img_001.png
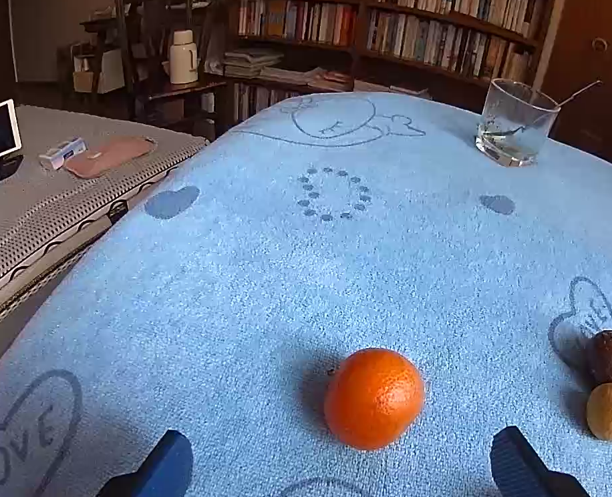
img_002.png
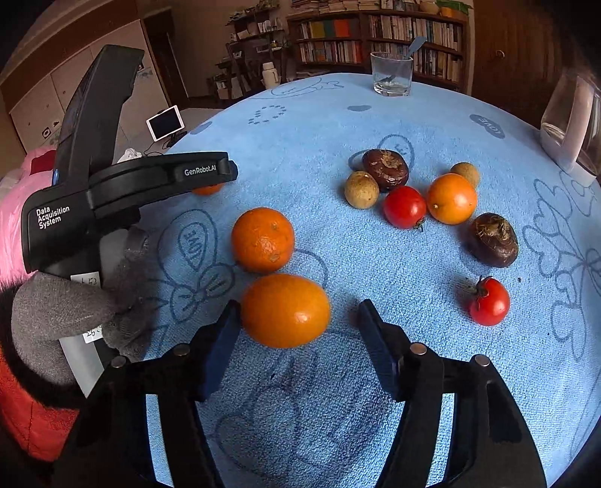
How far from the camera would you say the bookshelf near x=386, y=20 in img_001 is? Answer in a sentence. It's about 67.7 inches away.
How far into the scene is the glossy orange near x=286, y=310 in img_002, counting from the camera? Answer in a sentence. It's 3.8 inches away.
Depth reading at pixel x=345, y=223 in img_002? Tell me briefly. Approximately 6.3 inches.
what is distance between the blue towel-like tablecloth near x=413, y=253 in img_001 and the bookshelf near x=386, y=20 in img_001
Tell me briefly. ~73.7 inches
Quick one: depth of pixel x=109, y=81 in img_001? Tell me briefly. Depth: 107.6 inches.
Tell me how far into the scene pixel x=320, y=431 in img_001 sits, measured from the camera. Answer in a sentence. It's roughly 5.9 inches from the lens.
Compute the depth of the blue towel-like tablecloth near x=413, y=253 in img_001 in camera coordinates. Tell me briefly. Close to 9.4 inches.
